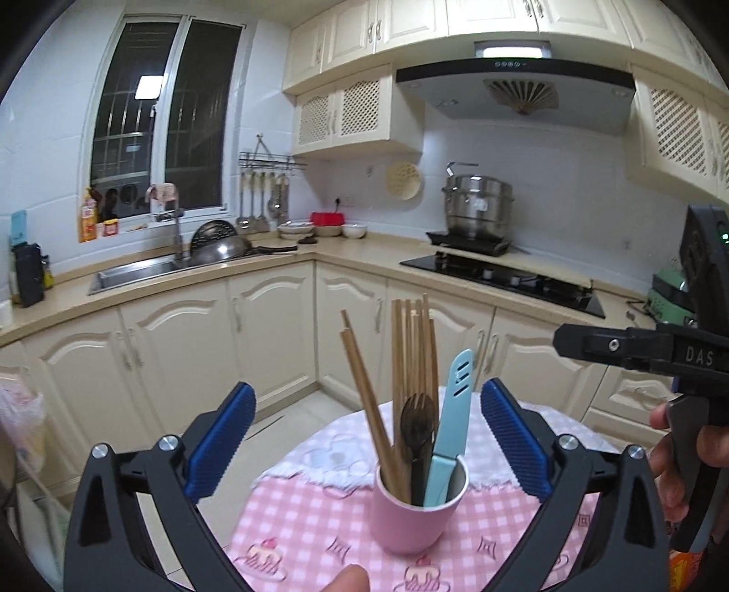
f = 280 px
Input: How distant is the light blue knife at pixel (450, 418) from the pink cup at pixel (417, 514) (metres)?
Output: 0.090 m
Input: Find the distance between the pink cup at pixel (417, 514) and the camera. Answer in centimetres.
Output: 16.3 cm
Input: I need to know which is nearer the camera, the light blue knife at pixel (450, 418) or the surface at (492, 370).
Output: the light blue knife at pixel (450, 418)
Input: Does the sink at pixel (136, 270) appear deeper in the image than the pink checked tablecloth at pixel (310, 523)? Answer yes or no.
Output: yes
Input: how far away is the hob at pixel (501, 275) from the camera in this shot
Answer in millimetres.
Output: 850 mm
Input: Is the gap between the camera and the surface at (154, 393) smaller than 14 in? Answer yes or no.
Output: no
